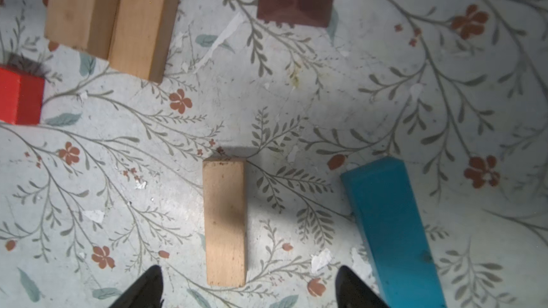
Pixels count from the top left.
Operator: If you cut out the single tan plank seen at 224,220 and the blue plank seen at 391,236 and pasted them in a row reversing their left-to-right order, which would be leftmost, the blue plank seen at 391,236 or the single tan plank seen at 224,220?
Robot: the blue plank
Operator: After trading the spots of the blue plank seen at 391,236 and the single tan plank seen at 224,220, which way would the single tan plank seen at 224,220 have moved in the picture, right or left?
Robot: right
